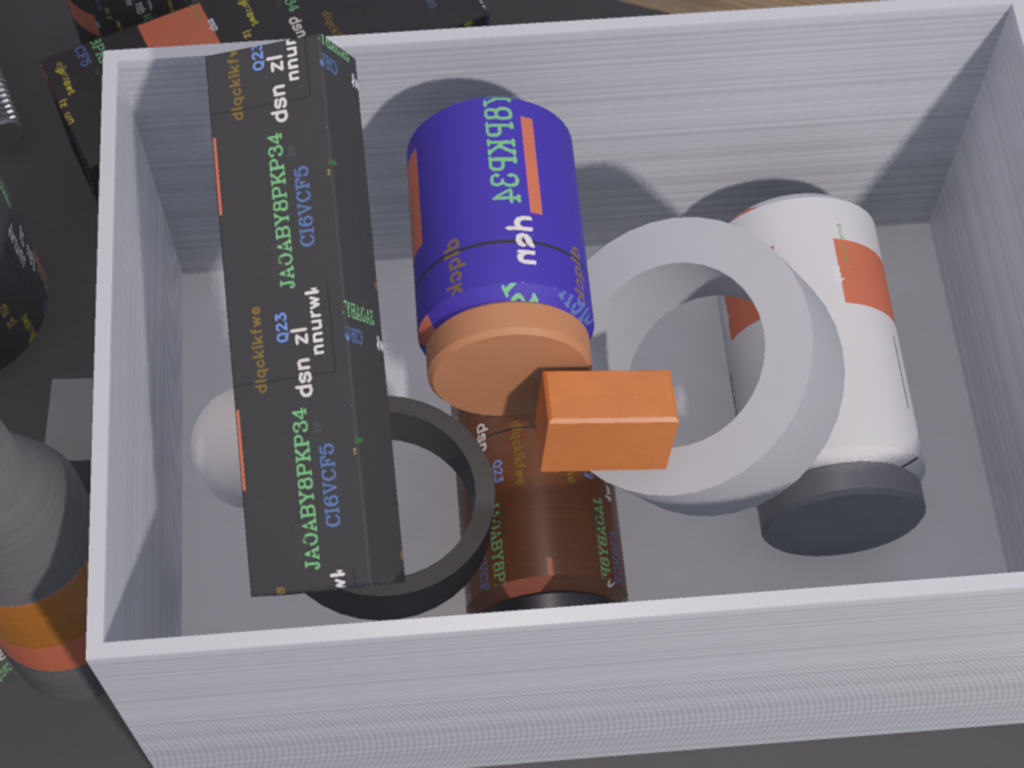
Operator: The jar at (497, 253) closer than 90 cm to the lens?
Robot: Yes
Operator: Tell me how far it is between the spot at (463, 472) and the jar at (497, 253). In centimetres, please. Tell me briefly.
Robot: About 11.2 cm.
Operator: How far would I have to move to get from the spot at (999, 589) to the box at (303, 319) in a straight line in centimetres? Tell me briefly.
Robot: Looks like 26.3 cm.
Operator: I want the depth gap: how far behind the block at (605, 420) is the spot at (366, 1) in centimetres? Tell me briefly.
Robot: 19.9 cm farther.
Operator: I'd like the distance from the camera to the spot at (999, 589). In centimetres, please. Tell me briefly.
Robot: Estimated at 62.6 cm.
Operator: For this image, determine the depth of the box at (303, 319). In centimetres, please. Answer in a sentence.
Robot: The depth is 64.9 cm.
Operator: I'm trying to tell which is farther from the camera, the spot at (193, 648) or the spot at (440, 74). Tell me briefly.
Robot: Farther: the spot at (440, 74)
